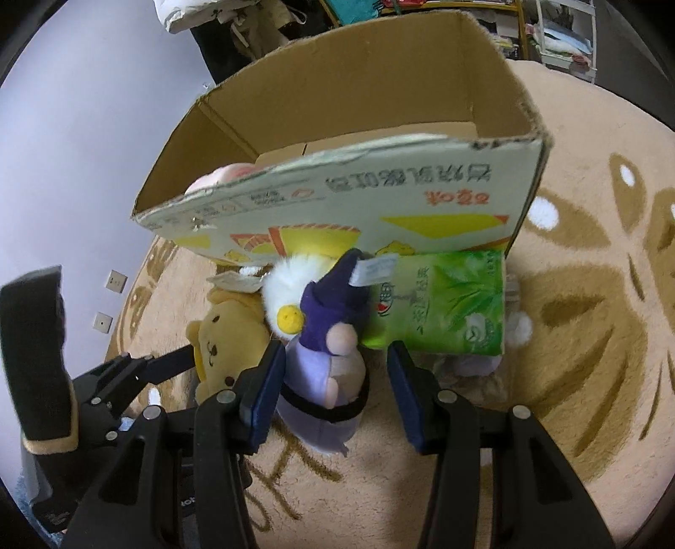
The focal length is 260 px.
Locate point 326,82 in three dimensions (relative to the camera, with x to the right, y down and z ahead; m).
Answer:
(-0.008, -0.161, 0.167)

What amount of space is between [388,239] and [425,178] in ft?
0.167

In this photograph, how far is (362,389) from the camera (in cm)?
11.0

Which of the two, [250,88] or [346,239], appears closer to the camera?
[346,239]

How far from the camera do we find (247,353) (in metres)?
0.151

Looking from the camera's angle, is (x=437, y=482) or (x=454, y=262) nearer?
(x=437, y=482)

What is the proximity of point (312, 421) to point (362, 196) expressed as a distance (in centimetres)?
9.5

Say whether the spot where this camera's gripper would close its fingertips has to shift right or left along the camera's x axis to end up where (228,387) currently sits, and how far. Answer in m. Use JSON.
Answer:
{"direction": "left", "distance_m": 0.066}

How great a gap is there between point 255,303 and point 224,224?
0.064 m

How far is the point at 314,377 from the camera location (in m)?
0.102

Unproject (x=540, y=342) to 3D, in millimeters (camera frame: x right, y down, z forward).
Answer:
(120, 37, 115)

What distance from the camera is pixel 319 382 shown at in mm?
101

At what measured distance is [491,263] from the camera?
11.0 centimetres

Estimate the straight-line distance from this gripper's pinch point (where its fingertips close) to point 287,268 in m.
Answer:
0.058

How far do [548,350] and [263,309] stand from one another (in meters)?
0.190

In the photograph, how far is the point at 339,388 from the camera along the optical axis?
10.1 centimetres

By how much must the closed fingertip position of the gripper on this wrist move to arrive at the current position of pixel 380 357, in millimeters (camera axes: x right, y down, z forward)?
(26, 11, 24)

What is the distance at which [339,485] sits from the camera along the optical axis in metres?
0.132

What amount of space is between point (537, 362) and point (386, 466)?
0.110 metres

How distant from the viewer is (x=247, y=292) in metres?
0.177

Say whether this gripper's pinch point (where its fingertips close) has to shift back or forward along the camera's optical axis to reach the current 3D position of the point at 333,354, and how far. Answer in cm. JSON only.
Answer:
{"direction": "back", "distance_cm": 2.6}

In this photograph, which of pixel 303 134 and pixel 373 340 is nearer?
pixel 373 340

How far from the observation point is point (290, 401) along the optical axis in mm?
105

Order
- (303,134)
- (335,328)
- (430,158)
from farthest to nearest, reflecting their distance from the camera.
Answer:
1. (303,134)
2. (335,328)
3. (430,158)

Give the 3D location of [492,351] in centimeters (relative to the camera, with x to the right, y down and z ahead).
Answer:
(6.8, 3.1, 9.7)

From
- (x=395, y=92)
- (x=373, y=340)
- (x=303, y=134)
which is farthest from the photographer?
(x=303, y=134)

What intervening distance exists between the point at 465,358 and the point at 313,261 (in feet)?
0.340
